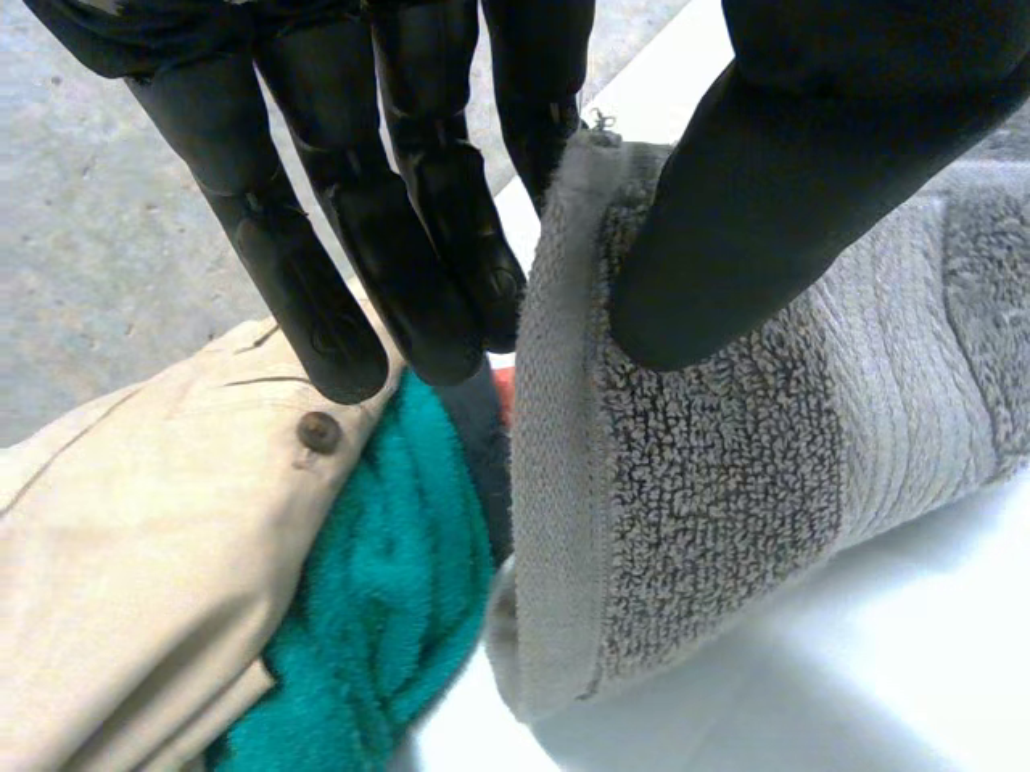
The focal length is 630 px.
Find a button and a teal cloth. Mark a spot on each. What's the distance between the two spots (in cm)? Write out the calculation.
Button: at (319, 431), depth ≈ 22.5 cm
Teal cloth: at (379, 597), depth ≈ 22.3 cm
Difference in the image plane ≈ 6.3 cm
Depth difference = 22.5 - 22.3 = 0.2 cm
Straight-line distance = sqrt(difference in the image plane^2 + depth difference^2) = sqrt(6.3^2 + 0.2^2) = 6.3 cm
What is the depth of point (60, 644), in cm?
17.7
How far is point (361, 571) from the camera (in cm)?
22.5
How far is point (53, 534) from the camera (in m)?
0.210
